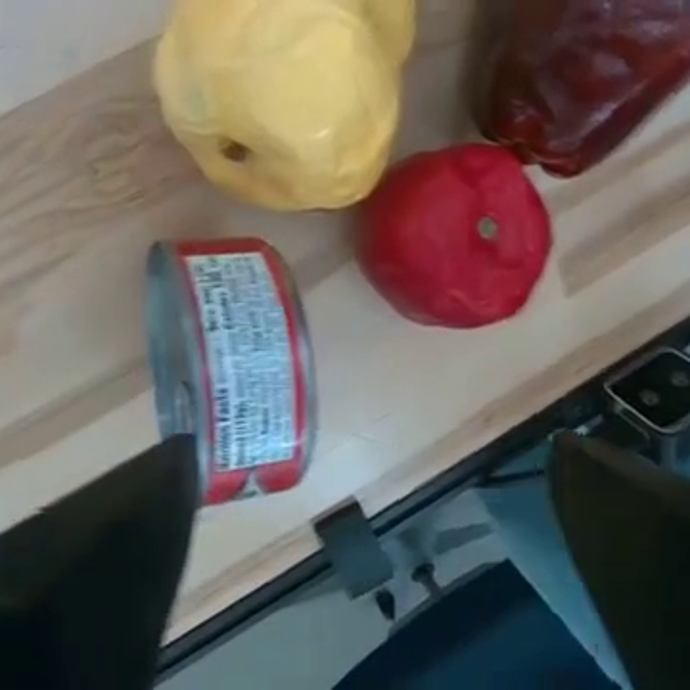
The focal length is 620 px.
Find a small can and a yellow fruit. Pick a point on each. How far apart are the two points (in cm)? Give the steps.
Small can: at (230, 353), depth ≈ 16.2 cm
Yellow fruit: at (276, 68), depth ≈ 14.6 cm
Difference across the image ≈ 6.9 cm
Depth difference = 16.2 - 14.6 = 1.6 cm
Total distance = sqrt(difference across the image^2 + depth difference^2) = sqrt(6.9^2 + 1.6^2) = 7.1 cm
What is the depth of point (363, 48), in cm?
15.1
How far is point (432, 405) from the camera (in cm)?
29.7
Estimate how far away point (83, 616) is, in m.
0.065
